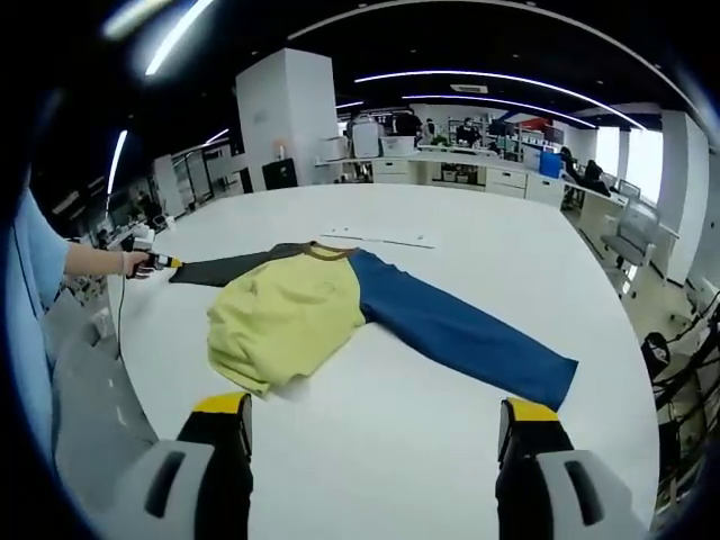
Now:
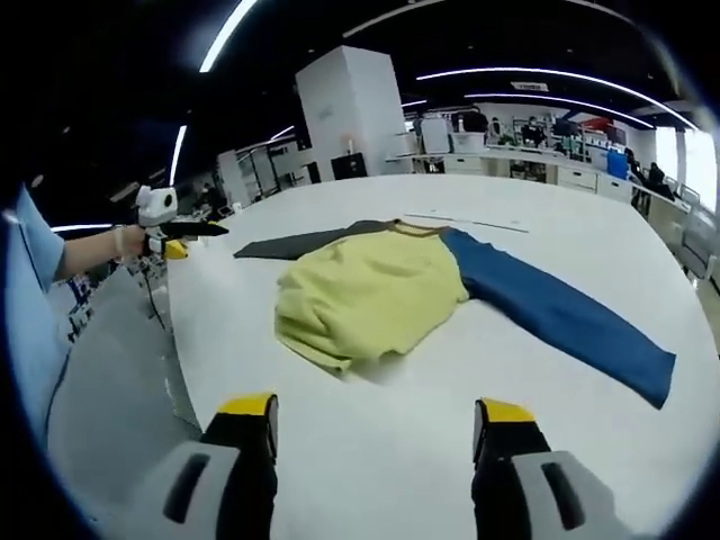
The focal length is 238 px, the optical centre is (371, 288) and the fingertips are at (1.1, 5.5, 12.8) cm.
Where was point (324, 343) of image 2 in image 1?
[247, 369]
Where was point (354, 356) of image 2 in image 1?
[270, 380]
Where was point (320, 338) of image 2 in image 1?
[243, 365]
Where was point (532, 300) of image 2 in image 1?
[424, 322]
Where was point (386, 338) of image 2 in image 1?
[293, 364]
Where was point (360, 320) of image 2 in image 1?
[273, 349]
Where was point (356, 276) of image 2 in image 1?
[269, 307]
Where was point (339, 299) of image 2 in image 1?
[256, 330]
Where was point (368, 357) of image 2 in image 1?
[279, 382]
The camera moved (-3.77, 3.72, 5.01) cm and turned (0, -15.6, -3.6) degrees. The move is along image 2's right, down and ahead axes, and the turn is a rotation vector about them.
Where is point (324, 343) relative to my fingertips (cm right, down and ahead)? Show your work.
Same point in image 1: (247, 369)
Lens distortion: too large to triangulate
Depth ≈ 23.6 cm
Right of the camera ≈ -4.8 cm
Down from the camera ≈ 5.6 cm
Offset = (right, down, depth) - fingertips = (-4.8, 5.6, 23.6) - (1.1, 5.5, 12.8) = (-5.9, 0.1, 10.8) cm
Between the fingers? no
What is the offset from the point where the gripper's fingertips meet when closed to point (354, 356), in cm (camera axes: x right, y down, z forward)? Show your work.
Same point in image 1: (270, 380)
Lens distortion: too large to triangulate
Depth ≈ 21.2 cm
Right of the camera ≈ -1.6 cm
Down from the camera ≈ 6.2 cm
Offset = (right, down, depth) - fingertips = (-1.6, 6.2, 21.2) - (1.1, 5.5, 12.8) = (-2.7, 0.7, 8.4) cm
Between the fingers? no
